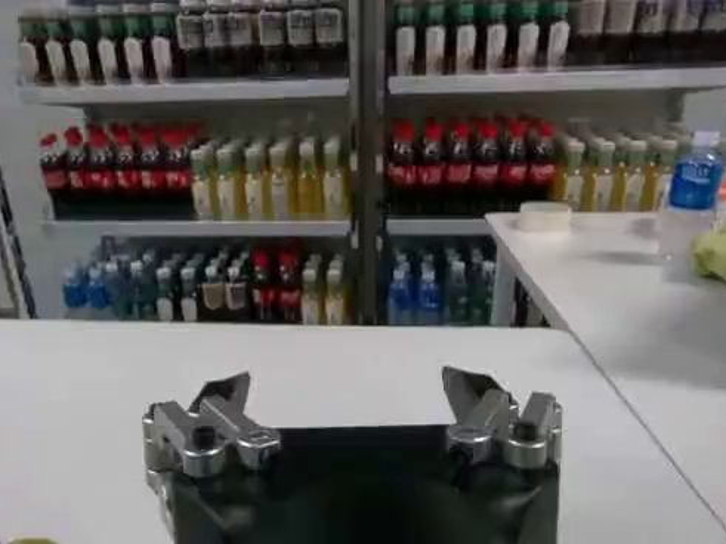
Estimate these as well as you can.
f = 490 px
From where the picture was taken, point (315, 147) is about 1.33 m away.
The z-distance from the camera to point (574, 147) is 1.27 m.
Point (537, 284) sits 0.75 m from the camera.
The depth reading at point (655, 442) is 0.41 m.
